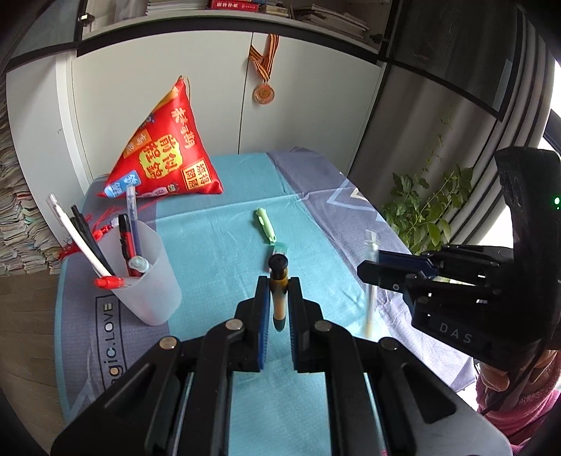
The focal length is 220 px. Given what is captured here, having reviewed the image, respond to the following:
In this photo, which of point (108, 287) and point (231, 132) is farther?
point (231, 132)

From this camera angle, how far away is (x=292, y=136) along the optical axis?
0.727m

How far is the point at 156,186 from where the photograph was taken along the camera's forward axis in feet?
0.929

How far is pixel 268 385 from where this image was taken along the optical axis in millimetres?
177

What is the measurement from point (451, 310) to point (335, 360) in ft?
0.245

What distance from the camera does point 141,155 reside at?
24.5cm

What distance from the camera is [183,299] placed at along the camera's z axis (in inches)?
8.97

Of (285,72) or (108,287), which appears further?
(285,72)

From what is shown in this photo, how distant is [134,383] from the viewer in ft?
0.142

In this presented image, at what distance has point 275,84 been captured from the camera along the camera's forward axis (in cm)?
55.4

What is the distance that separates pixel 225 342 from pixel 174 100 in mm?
338

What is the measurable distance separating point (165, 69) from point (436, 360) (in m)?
0.830

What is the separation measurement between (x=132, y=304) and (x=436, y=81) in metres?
0.899

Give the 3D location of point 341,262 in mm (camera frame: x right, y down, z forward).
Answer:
(89, 50, 310)

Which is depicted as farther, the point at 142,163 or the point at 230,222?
the point at 230,222

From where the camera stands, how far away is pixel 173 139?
0.266m

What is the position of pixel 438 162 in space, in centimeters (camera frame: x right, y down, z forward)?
(56.1, -23.7, 59.6)

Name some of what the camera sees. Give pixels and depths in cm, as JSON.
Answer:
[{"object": "frosted cup", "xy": [147, 277], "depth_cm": 14.5}, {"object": "orange pen", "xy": [279, 295], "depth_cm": 12.1}]
